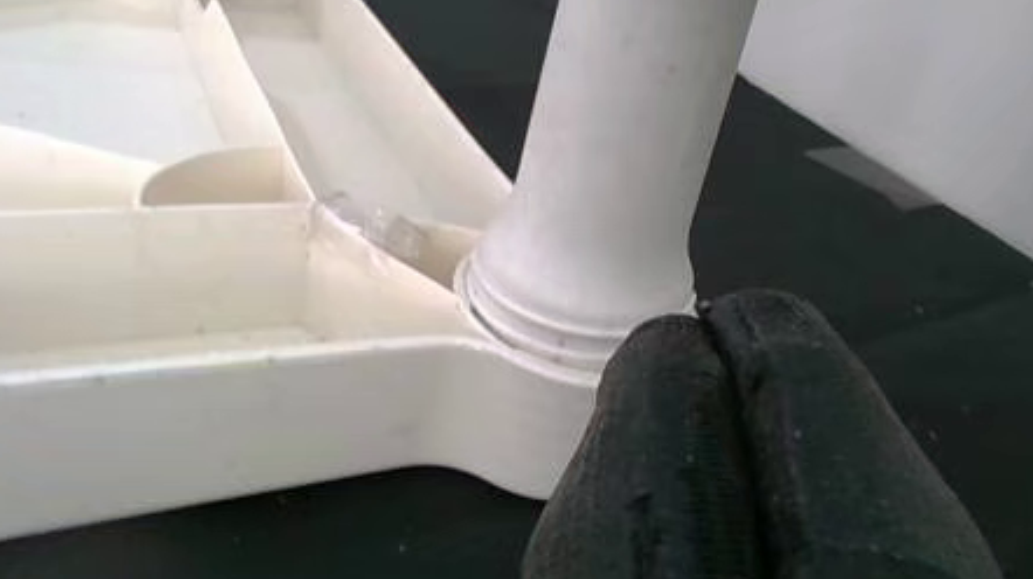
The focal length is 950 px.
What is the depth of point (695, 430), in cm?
7.1
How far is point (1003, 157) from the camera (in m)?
0.422
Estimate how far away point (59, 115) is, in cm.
28.4
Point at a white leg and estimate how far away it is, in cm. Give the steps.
Position in the image: (583, 260)
Edge pixels: (543, 81), (714, 137)
Span in the image = √((714 − 543)² + (137 − 81)²) = 180 px
True span ≈ 3.5 cm
Depth = focal length × true span / span in the image = 950 × 3.5 / 180 = 18.5 cm
